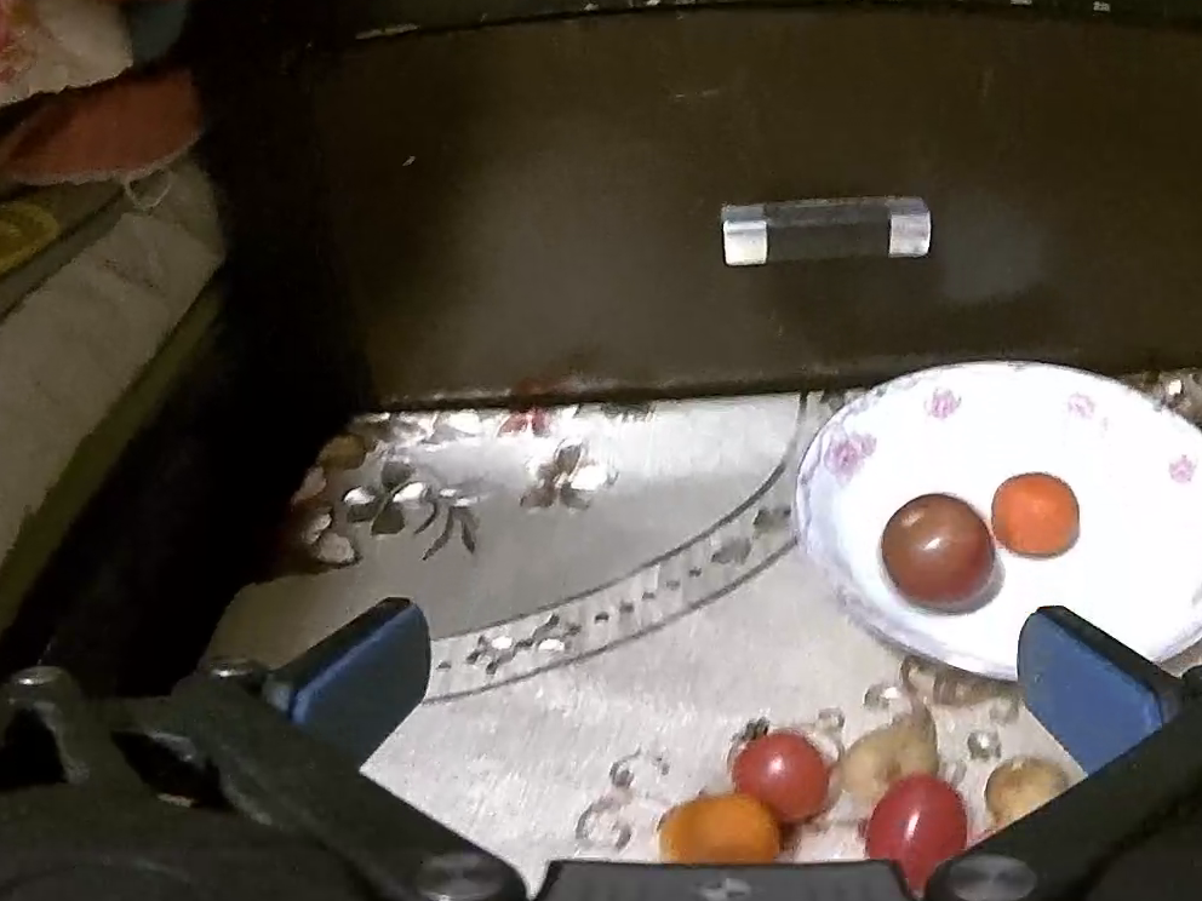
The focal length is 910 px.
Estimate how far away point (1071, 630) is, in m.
0.122
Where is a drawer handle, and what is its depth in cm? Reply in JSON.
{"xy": [886, 224], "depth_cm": 38.0}
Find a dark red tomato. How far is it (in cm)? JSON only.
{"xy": [778, 765], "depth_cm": 25.1}
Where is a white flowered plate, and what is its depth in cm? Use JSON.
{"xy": [1155, 568], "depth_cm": 32.3}
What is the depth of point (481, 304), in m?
0.414
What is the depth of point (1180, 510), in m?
0.338
